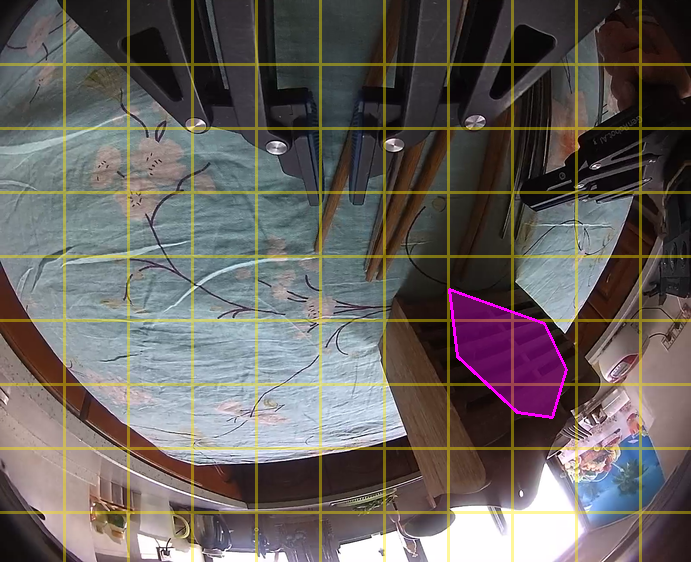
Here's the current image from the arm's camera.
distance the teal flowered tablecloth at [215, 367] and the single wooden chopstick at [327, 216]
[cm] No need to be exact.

15 centimetres

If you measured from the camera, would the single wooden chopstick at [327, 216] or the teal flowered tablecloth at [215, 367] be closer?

The single wooden chopstick

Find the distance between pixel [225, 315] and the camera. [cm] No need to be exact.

15 centimetres

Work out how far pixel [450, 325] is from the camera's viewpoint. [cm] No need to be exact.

17 centimetres

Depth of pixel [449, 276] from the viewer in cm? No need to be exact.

18 centimetres

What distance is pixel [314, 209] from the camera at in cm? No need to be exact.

13 centimetres

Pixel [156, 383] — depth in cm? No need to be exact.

18 centimetres

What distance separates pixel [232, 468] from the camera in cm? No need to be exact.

73 centimetres

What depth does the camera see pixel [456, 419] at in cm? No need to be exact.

11 centimetres

